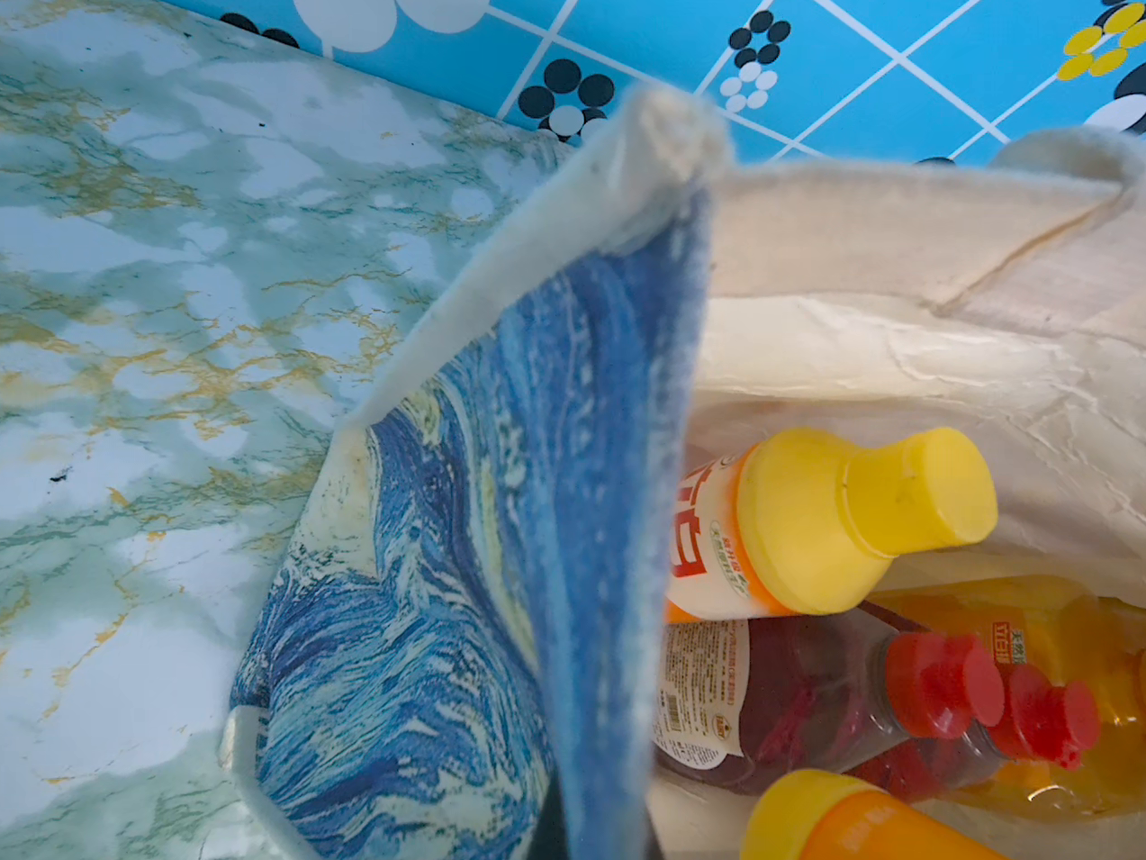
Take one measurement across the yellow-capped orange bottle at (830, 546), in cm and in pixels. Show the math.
True size ~ 5.2 cm
Edge pixels: (824, 432), (835, 612)
Size in pixels = sqrt((835 - 824)**2 + (612 - 432)**2) = 180 px
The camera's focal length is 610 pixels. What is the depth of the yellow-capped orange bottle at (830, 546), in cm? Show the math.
Distance from the camera = focal length * true size / size in pixels = 610 * 5.2 / 180 = 17.6 cm
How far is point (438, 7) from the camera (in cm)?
34.9
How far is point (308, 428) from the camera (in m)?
0.301
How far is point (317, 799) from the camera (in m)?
0.191
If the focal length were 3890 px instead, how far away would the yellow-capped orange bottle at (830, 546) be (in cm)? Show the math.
Distance from the camera = focal length * true size / size in pixels = 3890 * 5.2 / 180 = 112.4 cm
